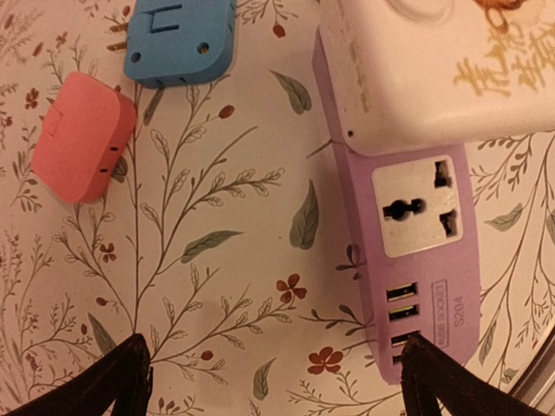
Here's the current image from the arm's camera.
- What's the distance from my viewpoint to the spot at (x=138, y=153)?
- 5.6 in.
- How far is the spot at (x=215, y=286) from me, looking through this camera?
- 5.6 in.
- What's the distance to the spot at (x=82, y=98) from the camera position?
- 5.0 in.
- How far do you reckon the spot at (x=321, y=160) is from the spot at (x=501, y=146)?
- 3.9 in.
